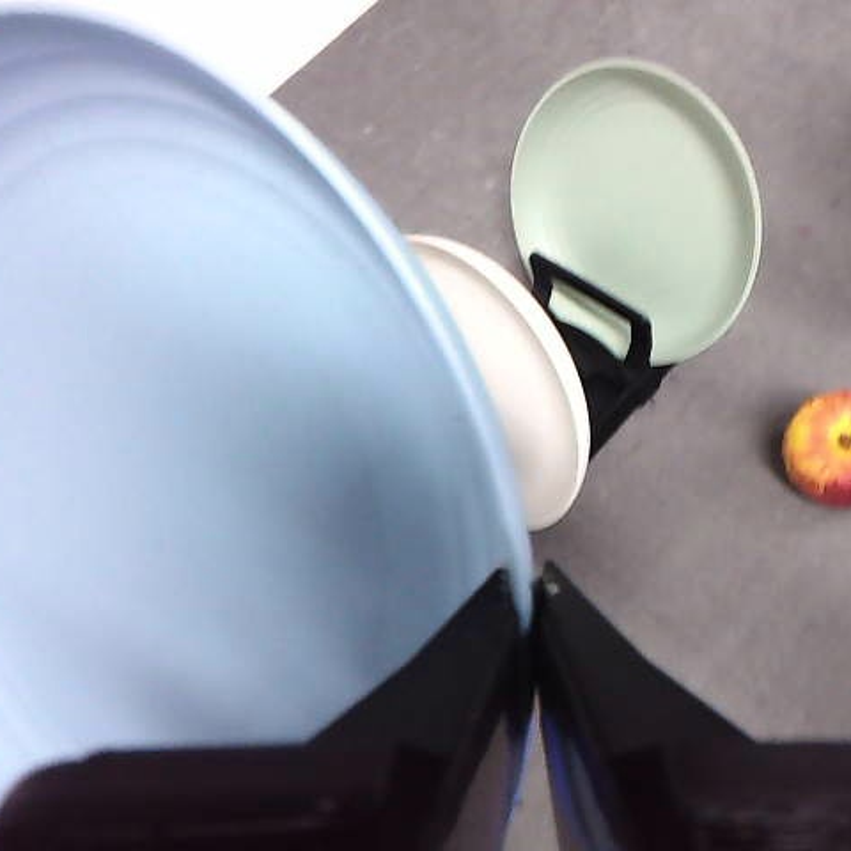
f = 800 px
**Question:** When sorting by increasing size, is it an error if the green plate located at [633, 190] comes later than the apple?
**Answer:** No

**Question:** If only a small saucer is free to put one down on, which would fit on it more easily, the green plate located at [633, 190] or the apple?
**Answer:** The apple

**Question:** Relative to the apple, is the camera's pointing error a rightward one?
**Answer:** No

